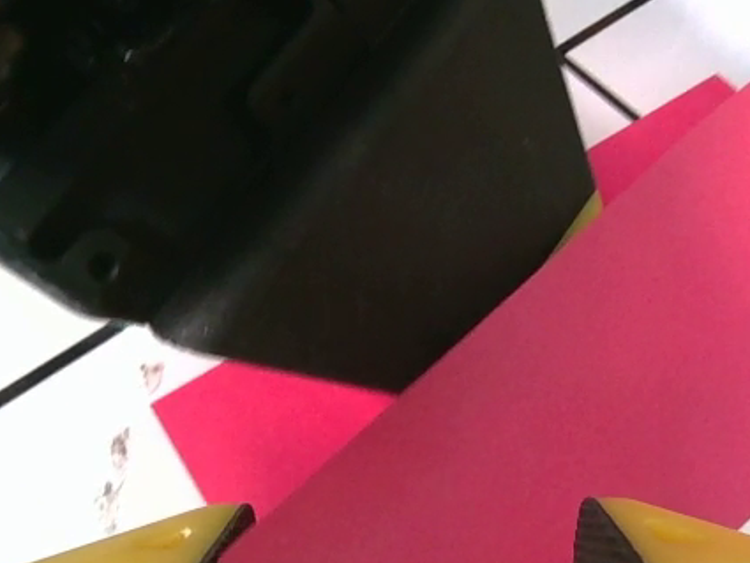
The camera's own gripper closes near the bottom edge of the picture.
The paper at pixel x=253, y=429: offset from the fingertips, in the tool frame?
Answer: 35 mm to the left, 25 mm down, 55 mm forward
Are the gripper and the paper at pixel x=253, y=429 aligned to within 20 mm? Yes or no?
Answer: No
